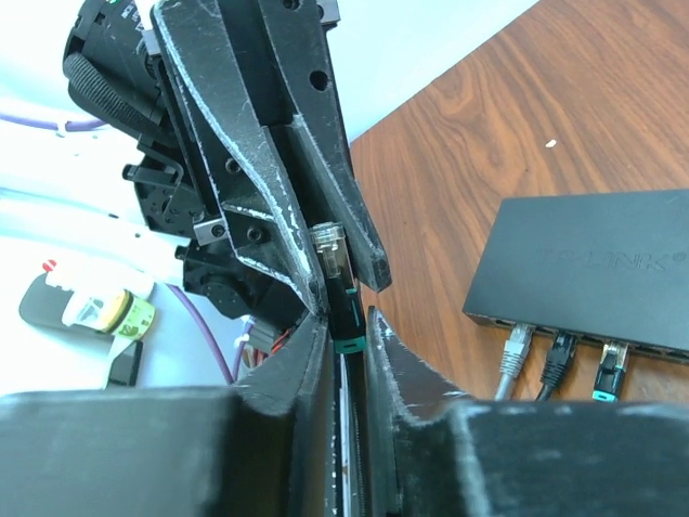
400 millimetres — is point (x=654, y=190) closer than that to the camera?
yes
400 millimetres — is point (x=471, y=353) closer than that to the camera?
yes
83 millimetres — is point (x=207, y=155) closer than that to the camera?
no
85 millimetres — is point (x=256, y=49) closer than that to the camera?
no
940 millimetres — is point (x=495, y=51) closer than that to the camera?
yes
